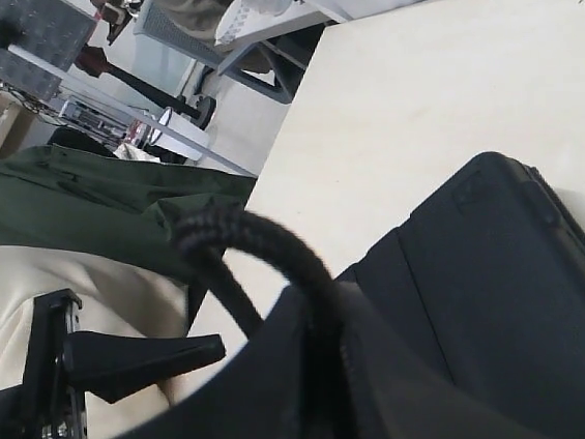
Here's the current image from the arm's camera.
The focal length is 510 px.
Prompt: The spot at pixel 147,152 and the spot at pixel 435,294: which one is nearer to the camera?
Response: The spot at pixel 435,294.

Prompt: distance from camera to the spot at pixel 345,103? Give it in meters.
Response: Roughly 0.528 metres.

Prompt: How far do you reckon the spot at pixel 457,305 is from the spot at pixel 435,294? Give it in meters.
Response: Roughly 0.015 metres.

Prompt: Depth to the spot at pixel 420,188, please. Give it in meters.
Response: Roughly 0.385 metres.

